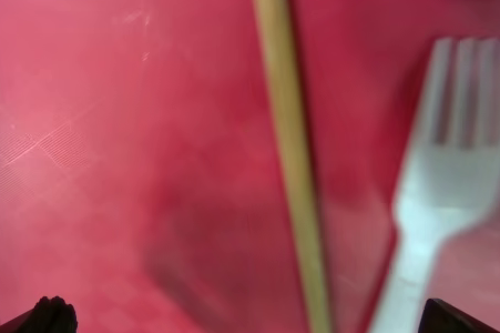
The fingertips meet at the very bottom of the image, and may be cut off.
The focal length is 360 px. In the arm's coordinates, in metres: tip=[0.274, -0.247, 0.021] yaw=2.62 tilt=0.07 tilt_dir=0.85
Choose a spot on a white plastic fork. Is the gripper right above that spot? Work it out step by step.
White plastic fork: at (460, 154)
Spot straight below the gripper: (246, 246)
Error right in the image: about 0.057 m
Error up in the image: about 0.037 m
Image right, in the arm's axes = (cos(yaw), sin(yaw)) = (cos(2.62), sin(2.62)) = (-0.867, 0.498)
Image up, in the arm's axes = (-sin(yaw), cos(yaw)) = (-0.498, -0.867)
Move = error right * image right + error up * image up = 0.057 * (-0.867, 0.498) + 0.037 * (-0.498, -0.867) = (-0.068, -0.004) m
Target = tip + move = (0.274, -0.247) + (-0.068, -0.004) = (0.206, -0.251) m
Distance to move = sqrt((-0.068)^2 + (-0.004)^2) = 0.068 m
Lined up (within 0.02 m)? 0.068 >= 0.02, so no
